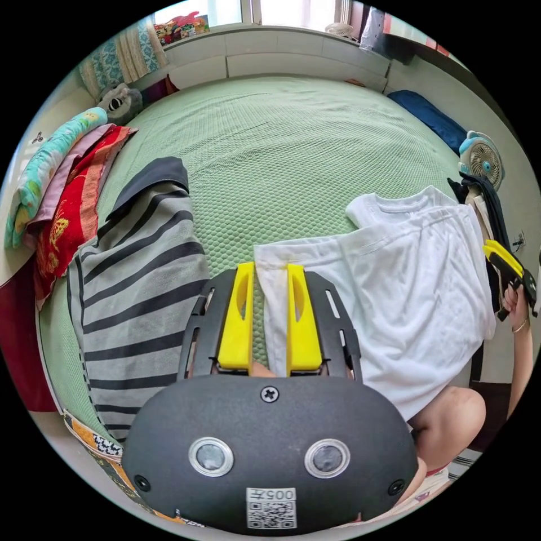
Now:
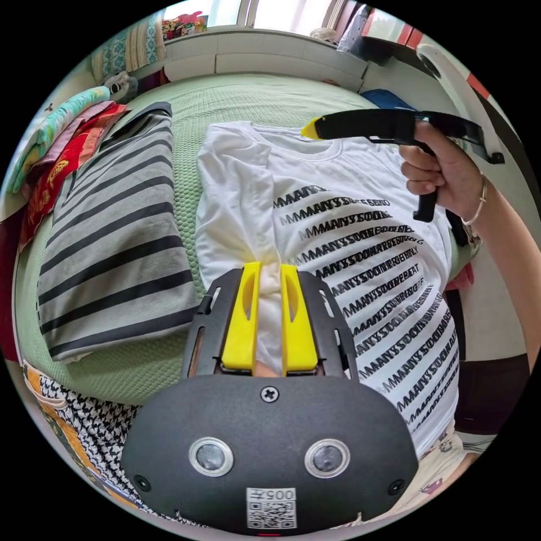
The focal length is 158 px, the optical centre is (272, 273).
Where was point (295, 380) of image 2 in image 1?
on the gripper
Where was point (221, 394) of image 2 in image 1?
on the gripper
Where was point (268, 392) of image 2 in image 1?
on the gripper
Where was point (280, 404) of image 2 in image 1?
on the gripper
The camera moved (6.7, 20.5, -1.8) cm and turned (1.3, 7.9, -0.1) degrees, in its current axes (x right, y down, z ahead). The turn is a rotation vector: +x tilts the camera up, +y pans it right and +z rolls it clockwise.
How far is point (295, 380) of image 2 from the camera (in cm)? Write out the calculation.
In image 1: it moves with the camera, so can't triangulate
Depth: about 5.1 cm
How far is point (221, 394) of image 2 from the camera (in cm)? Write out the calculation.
In image 1: it moves with the camera, so can't triangulate
Depth: about 4.5 cm
